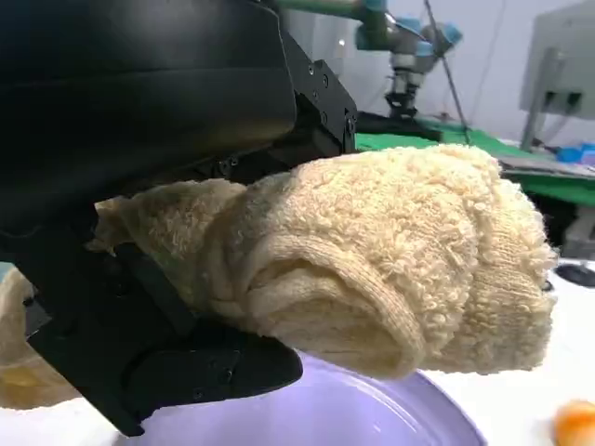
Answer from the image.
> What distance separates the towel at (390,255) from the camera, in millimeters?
around 77 mm
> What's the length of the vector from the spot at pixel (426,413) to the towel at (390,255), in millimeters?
around 198 mm
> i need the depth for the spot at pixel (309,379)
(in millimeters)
around 258 mm
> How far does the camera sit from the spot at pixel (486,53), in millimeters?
around 1598 mm
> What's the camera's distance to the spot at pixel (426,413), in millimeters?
around 229 mm
